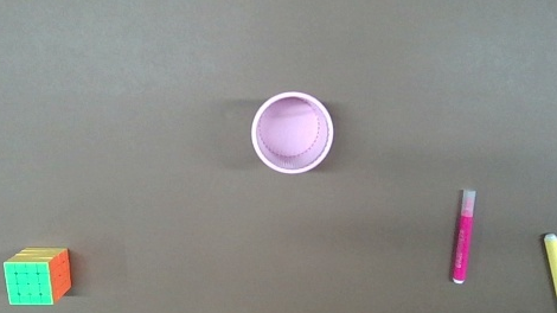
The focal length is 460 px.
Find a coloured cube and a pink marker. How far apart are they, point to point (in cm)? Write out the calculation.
Coloured cube: at (37, 274), depth: about 58.8 cm
Pink marker: at (468, 196), depth: about 61.2 cm
Difference across the image: about 57.4 cm
Depth difference = 61.2 - 58.8 = 2.4 cm
Distance = sqrt(difference across the image^2 + depth difference^2) = sqrt(57.4^2 + 2.4^2) = 57.5 cm
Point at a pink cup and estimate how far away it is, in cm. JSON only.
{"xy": [292, 126], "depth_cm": 59.1}
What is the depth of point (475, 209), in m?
0.619
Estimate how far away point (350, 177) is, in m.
0.613
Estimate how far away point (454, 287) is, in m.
0.644
